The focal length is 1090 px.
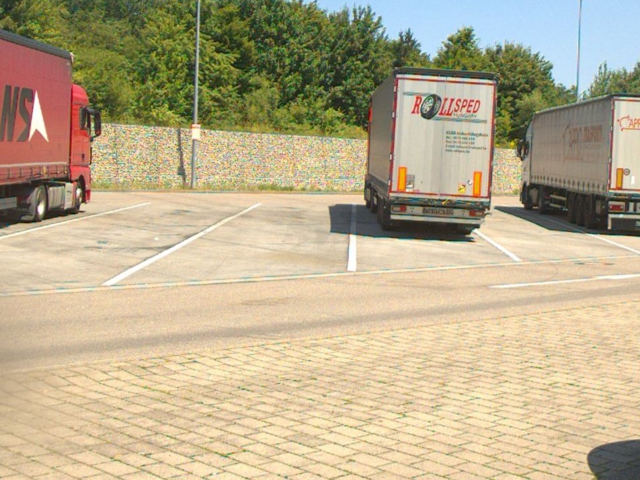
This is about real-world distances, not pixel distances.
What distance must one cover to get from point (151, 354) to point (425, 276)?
9.51 meters

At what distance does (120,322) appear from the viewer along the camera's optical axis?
37.9ft

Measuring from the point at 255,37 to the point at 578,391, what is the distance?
50591 mm

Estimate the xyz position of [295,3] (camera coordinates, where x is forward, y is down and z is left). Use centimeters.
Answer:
(5871, -1228, 132)

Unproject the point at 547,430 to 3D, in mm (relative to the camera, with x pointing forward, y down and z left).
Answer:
(6418, 1073, -1348)

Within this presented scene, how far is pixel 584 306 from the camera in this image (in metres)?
12.2

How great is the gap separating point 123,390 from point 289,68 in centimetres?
5088

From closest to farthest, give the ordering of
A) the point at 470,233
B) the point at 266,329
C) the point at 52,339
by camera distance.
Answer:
1. the point at 52,339
2. the point at 266,329
3. the point at 470,233

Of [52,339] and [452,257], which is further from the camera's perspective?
[452,257]

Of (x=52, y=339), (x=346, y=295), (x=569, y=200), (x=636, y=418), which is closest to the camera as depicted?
(x=636, y=418)

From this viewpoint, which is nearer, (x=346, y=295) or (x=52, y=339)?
(x=52, y=339)

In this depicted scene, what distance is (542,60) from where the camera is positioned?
72.3m

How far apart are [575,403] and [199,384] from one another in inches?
98.3

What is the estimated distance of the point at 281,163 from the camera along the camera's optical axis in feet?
172

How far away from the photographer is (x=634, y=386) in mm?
7745

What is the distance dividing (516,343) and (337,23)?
55.1 m

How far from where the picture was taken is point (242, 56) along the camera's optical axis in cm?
5552

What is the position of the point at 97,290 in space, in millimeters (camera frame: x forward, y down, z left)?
(15167, 649, 3064)

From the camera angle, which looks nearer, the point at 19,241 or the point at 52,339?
the point at 52,339

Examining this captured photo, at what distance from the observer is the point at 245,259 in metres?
19.9

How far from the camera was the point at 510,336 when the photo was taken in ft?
32.6

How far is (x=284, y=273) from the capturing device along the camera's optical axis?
59.4 ft

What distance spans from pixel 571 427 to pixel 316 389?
5.90 ft
